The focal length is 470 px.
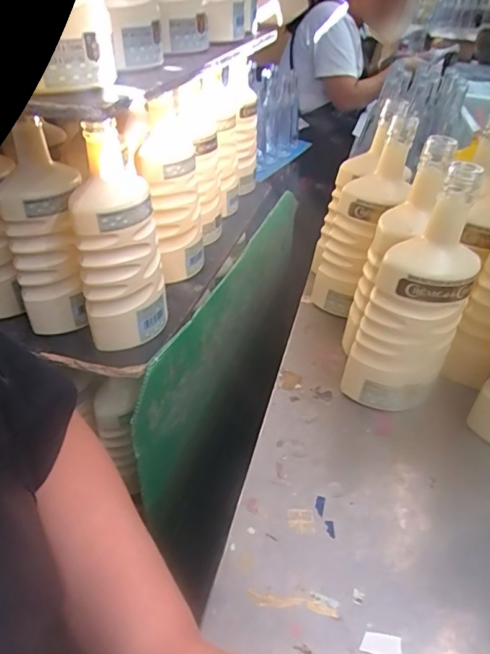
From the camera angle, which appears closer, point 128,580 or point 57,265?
point 128,580

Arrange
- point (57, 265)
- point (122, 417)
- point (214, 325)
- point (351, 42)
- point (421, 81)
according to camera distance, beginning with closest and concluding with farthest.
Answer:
point (57, 265), point (122, 417), point (214, 325), point (421, 81), point (351, 42)

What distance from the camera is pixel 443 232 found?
428 millimetres

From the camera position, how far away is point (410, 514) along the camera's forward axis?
16.41 inches

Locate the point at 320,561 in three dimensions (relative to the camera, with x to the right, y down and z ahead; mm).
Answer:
(61, 187, 375)

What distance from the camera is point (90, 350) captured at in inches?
22.02

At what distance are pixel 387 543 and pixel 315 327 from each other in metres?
0.295

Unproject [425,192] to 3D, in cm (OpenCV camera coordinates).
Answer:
(16.6, -12.4, 43.3)

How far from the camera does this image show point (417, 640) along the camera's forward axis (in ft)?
1.105

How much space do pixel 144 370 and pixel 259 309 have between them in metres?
0.355

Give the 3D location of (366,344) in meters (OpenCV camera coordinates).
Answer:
(0.123, 0.018, 0.476)

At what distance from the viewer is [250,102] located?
29.15 inches

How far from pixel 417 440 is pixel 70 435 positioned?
1.120 feet

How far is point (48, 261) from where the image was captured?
0.494 m

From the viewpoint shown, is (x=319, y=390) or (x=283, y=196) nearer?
(x=319, y=390)

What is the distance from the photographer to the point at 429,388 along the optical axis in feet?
1.669

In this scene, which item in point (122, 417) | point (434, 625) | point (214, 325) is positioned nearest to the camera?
point (434, 625)

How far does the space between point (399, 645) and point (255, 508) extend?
0.468ft

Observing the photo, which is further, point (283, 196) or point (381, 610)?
point (283, 196)

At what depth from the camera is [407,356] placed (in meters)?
0.466

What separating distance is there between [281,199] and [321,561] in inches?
22.75

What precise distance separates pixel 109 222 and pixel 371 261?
0.893 ft

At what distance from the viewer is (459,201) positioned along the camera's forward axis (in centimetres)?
39.6
